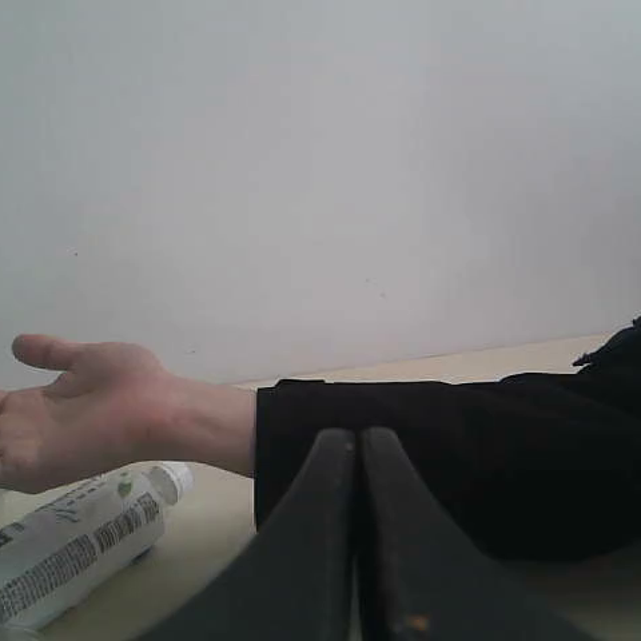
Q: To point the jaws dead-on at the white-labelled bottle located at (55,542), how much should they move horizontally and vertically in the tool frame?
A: Left by 7.1 inches and down by 8.3 inches
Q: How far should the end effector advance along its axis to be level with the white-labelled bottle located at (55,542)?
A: 9.1 inches
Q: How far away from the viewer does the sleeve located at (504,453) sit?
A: 13.7 inches
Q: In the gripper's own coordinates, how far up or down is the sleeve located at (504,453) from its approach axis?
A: Down by 5.0 inches
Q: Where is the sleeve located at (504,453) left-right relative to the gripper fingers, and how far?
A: Right by 3.2 inches
